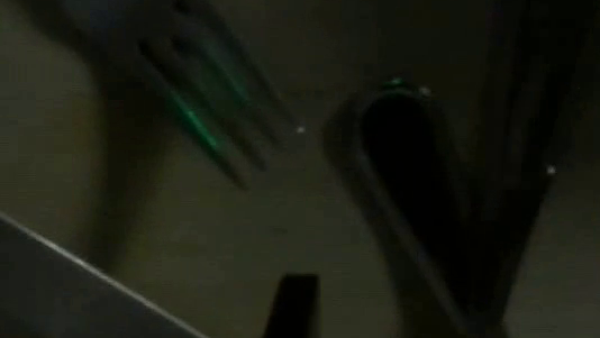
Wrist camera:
Is the spot at pixel column 24, row 243 less than 100 millimeters from the camera?
a. No
b. Yes
Answer:
a
camera to the spot at pixel column 571, row 203 distance pls
a. 191 millimeters
b. 623 millimeters
c. 420 millimeters
d. 284 millimeters
Answer:
a
Does the gap between the lens and the spot at pixel column 254, row 239 exceed 400 millimeters?
a. No
b. Yes
Answer:
a
Along the viewing direction, how far away is the spot at pixel column 567, row 35?
a. 61 millimeters
b. 35 millimeters
c. 182 millimeters
d. 105 millimeters
Answer:
c
